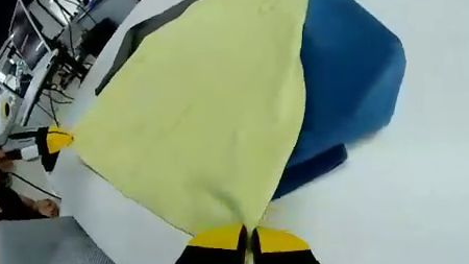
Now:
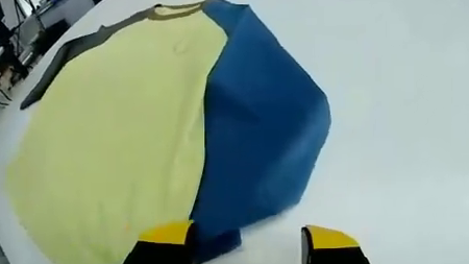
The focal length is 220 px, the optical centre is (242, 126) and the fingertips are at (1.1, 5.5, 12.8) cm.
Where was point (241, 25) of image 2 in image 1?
out of view
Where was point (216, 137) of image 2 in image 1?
[316, 75]
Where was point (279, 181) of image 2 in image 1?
[371, 107]
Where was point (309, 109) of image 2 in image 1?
[387, 50]
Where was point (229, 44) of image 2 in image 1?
[311, 2]
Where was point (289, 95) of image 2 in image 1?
[369, 40]
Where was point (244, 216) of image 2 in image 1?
[348, 136]
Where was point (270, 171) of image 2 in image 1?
[362, 100]
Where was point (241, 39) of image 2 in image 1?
out of view
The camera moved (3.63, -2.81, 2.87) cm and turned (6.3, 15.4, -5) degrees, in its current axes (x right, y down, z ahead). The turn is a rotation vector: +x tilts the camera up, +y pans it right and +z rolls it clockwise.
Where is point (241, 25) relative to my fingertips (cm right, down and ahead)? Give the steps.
In image 1: out of view, so can't triangulate
Depth ≈ 25.2 cm
Right of the camera ≈ -0.2 cm
Down from the camera ≈ -12.4 cm
From the fingertips = (right, down, depth) - fingertips = (-0.2, -12.4, 25.2) - (1.1, 5.5, 12.8) = (-1.3, -17.9, 12.4) cm
Would the fingertips close on that exact spot? no
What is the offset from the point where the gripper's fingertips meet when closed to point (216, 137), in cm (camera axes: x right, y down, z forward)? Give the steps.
In image 1: (316, 75)
Lens distortion: too large to triangulate
Depth ≈ 17.1 cm
Right of the camera = (x - centre x) × depth / focal length = (216 - 242) × 17.1 / 220 = -2.0 cm
Down from the camera = (y - centre y) × depth / focal length = (137 - 126) × 17.1 / 220 = 0.9 cm
From the fingertips = (right, down, depth) - fingertips = (-2.0, 0.9, 17.1) - (1.1, 5.5, 12.8) = (-3.1, -4.6, 4.3) cm
Would the fingertips close on that exact spot? no
